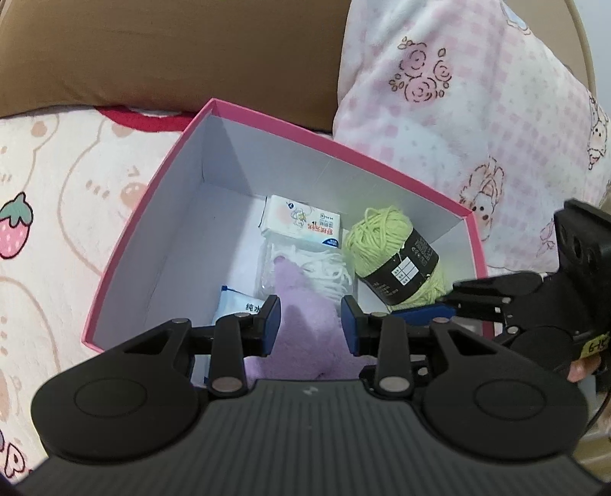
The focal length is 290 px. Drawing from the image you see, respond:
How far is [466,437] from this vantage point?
40 mm

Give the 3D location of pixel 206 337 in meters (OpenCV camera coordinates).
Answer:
(-0.035, 0.035, 0.089)

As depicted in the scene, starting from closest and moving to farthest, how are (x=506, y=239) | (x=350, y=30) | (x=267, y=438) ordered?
1. (x=267, y=438)
2. (x=350, y=30)
3. (x=506, y=239)

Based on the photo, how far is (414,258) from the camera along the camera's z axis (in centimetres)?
25.3

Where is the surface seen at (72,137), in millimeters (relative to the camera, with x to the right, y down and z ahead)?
(-294, -122, 248)

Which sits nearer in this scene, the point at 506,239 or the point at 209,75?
the point at 209,75

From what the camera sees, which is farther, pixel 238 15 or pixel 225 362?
pixel 238 15

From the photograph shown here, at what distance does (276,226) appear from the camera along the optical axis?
273 mm

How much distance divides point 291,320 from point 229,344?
0.121 meters

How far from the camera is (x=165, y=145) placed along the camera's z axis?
0.291 m

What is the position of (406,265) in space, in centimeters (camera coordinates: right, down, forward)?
(9.0, 2.8, 25.1)

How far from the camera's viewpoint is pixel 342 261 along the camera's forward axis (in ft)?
0.901

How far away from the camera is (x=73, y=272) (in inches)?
7.59

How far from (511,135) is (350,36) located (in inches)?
9.65

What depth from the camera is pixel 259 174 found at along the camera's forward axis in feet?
0.899

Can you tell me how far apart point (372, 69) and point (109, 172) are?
0.306 metres

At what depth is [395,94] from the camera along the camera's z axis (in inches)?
10.62

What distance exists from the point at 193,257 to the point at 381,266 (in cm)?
17.3

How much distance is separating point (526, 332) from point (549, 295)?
42mm

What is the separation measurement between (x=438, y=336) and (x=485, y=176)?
0.309 meters

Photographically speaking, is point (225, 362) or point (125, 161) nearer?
point (225, 362)

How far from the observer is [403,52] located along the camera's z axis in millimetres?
237

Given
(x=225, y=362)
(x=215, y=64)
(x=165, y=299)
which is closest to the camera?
(x=225, y=362)
